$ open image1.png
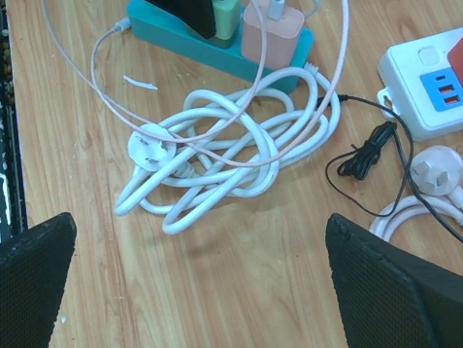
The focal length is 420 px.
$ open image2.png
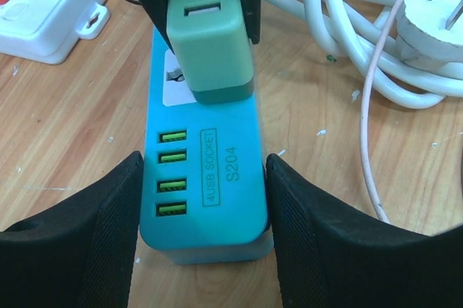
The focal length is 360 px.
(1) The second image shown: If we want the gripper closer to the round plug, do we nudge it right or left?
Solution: Right
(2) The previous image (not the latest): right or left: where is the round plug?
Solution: Left
